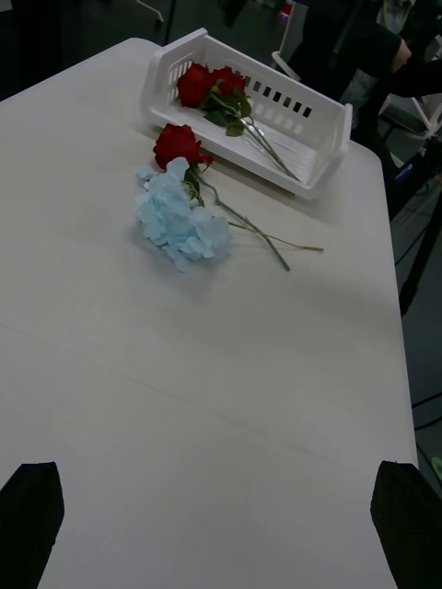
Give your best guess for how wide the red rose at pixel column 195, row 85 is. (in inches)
2.2 inches
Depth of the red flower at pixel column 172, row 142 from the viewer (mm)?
562 millimeters
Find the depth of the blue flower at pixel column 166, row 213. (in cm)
45.0 centimeters
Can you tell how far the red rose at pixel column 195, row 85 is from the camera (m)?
0.705 meters
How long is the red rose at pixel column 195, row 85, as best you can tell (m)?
0.084 meters
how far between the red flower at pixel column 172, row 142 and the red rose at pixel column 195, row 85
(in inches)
8.9 inches
